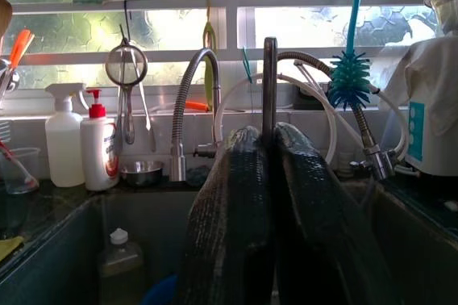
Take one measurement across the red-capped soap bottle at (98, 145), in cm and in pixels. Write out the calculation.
Real span ~ 18.2 cm
Edge pixels: (95, 89), (102, 189)
Apparent span = sqrt((102 - 95)**2 + (189 - 89)**2) = 100 px
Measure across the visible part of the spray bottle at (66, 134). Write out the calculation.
Real span ~ 19.3 cm
Edge pixels: (66, 83), (66, 186)
Apparent span = 186 - 83 = 103 px
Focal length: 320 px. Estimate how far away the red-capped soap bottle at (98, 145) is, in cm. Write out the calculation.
Distance = focal length * real span / apparent span = 320 * 18.2 / 100 = 58.2 cm
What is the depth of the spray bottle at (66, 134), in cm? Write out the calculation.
Distance = focal length * real span / apparent span = 320 * 19.3 / 103 = 60.0 cm
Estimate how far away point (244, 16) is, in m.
0.661
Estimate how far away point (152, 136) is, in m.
0.636
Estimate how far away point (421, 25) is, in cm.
67.7
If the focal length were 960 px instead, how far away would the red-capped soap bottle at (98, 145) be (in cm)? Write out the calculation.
Distance = focal length * real span / apparent span = 960 * 18.2 / 100 = 174.7 cm
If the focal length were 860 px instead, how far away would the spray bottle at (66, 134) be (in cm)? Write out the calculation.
Distance = focal length * real span / apparent span = 860 * 19.3 / 103 = 161.1 cm
